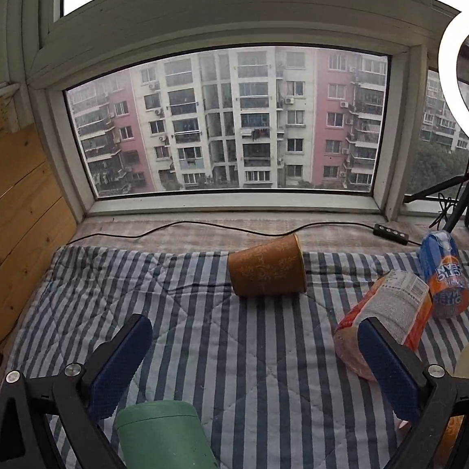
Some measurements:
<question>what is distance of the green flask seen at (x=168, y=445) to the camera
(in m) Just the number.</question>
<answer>0.129</answer>
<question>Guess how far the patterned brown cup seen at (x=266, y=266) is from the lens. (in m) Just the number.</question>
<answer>0.276</answer>
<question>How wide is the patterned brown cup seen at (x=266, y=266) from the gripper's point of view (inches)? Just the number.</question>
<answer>3.3</answer>
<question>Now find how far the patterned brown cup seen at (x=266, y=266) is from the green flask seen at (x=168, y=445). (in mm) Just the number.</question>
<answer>205</answer>
